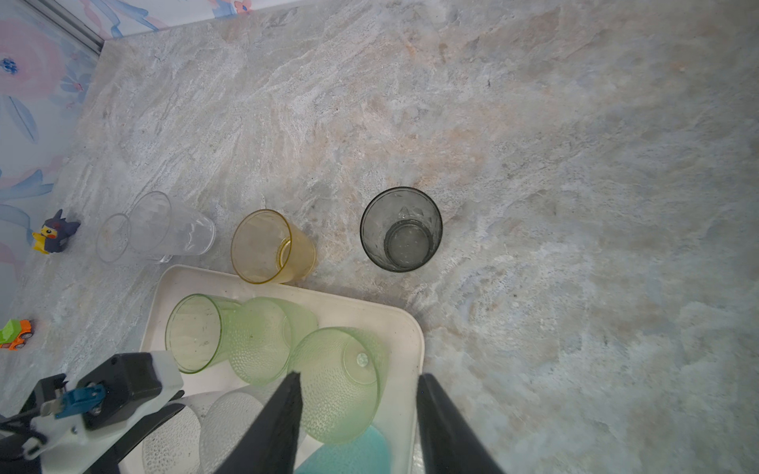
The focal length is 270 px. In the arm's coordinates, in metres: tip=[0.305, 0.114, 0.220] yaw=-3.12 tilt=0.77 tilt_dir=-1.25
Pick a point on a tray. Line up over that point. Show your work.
Tray: pixel (396, 328)
Spot straight below the gripper: (410, 336)
Error right in the picture ≈ -0.015 m
Error up in the picture ≈ 0.007 m
Picture right, in the arm's axes = (cos(yaw), sin(yaw)) = (cos(-3.12), sin(-3.12)) = (-1.000, -0.022)
Picture up, in the arm's axes = (-sin(yaw), cos(yaw)) = (0.022, -1.000)
Move = error right × picture right + error up × picture up = -0.015 × (-1.000, -0.022) + 0.007 × (0.022, -1.000) = (0.015, -0.007) m
Goal = tip + move = (0.305, 0.114) + (0.015, -0.007) = (0.320, 0.107) m
Length of the move = √(0.015² + (-0.007)²) = 0.017 m
Lined up before the move (within 0.02 m)? 0.017 < 0.02, so yes
